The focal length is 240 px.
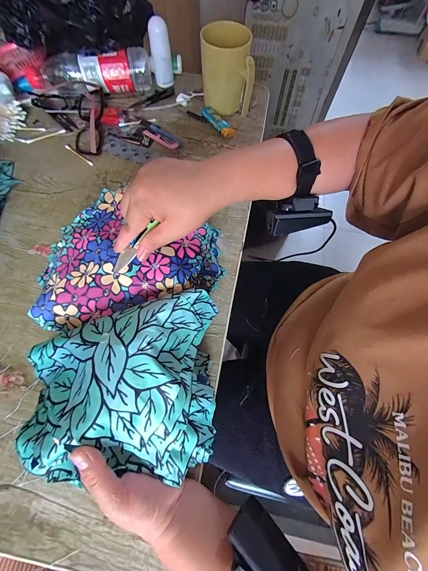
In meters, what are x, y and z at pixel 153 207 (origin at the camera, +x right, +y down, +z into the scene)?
(-0.054, -0.070, 0.217)

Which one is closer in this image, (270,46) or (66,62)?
(66,62)

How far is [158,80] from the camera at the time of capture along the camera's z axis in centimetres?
50.1

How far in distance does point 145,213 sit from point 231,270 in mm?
164

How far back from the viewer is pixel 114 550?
0.237 metres

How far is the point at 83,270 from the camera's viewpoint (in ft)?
0.896

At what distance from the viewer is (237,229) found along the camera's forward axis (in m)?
0.380

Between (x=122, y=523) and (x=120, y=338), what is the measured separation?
5.79 inches

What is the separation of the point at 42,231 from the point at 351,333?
1.412 feet

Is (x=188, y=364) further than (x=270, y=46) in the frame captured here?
No

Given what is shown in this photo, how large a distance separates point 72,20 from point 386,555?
690 mm

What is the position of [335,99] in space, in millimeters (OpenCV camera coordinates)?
(875, -1338, 1734)

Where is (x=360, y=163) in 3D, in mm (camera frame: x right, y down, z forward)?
(152, -127, 250)

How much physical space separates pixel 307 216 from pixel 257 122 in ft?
1.018

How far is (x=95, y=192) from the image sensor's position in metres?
0.400

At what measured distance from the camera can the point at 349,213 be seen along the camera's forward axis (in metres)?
0.296

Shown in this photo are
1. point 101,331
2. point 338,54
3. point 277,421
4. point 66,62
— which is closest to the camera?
point 101,331

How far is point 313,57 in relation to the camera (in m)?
1.057

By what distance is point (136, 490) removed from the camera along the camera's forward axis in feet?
0.677

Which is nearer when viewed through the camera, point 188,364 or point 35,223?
point 188,364

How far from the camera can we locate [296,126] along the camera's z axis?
132.3 cm

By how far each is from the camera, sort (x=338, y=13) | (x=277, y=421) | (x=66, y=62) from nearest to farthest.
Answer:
(x=277, y=421) → (x=66, y=62) → (x=338, y=13)

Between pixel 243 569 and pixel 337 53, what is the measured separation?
5.230ft
